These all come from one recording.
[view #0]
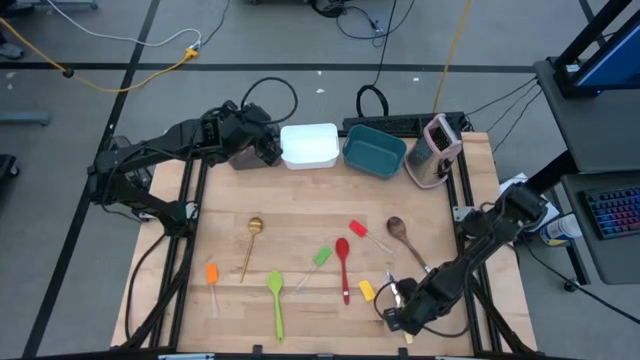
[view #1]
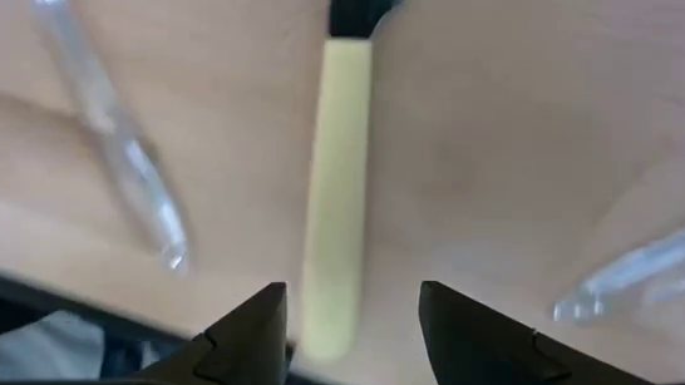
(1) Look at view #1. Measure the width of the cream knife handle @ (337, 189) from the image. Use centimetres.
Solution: 1.8cm
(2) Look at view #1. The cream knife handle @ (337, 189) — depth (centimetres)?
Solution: 12.3cm
